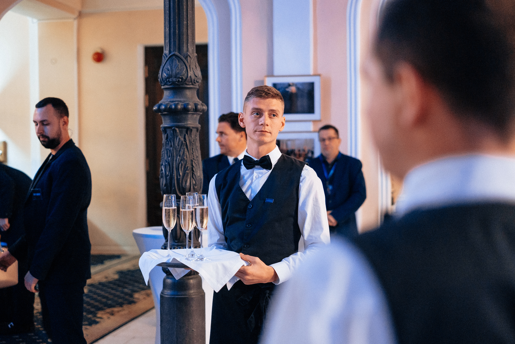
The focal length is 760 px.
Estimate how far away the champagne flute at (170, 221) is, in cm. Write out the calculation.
Edges: (169, 194), (169, 256)
Real size ≈ 22.6 cm
Apparent size = 256 - 194 = 62 px
Depth = focal length × real size / apparent size = 760 × 22.6 / 62 = 277.0 cm
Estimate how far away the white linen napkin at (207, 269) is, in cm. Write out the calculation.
Edges: (139, 259), (237, 271)
Real size ≈ 34.7 cm
Apparent size = √((237 - 139)² + (271 - 259)²) = 99 px
Depth = focal length × real size / apparent size = 760 × 34.7 / 99 = 266.4 cm
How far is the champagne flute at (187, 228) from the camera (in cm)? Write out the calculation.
Edges: (186, 195), (189, 260)
Real size ≈ 22.7 cm
Apparent size = √((189 - 186)² + (260 - 195)²) = 65 px
Depth = focal length × real size / apparent size = 760 × 22.7 / 65 = 265.4 cm
